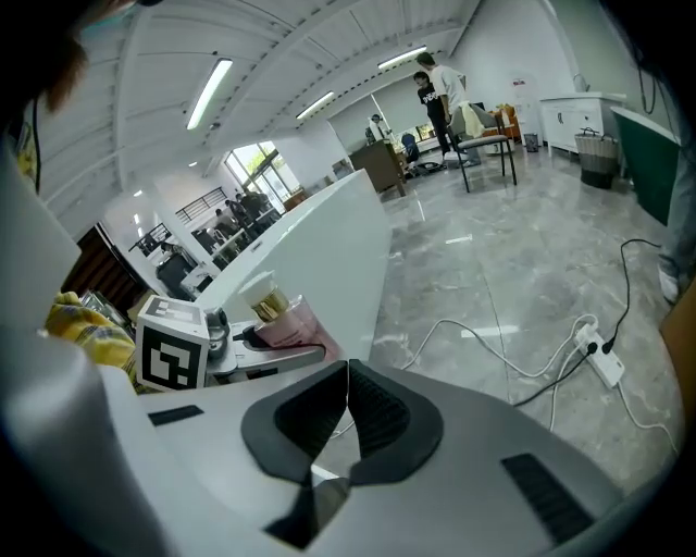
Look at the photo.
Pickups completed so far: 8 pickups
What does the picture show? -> A fisheye view past a gripper's dark fingers shows a bright room with a shiny marbled floor, a long white surface, a chair and people in the background.
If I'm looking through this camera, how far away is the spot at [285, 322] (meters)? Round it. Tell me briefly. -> Around 0.16 meters.
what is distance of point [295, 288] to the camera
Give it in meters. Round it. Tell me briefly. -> Its depth is about 0.39 meters.
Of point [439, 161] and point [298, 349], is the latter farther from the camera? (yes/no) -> No.
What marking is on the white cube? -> The cube has a black and white square marker pattern on it.
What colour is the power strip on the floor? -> White
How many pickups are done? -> 8 pickups have been completed so far.
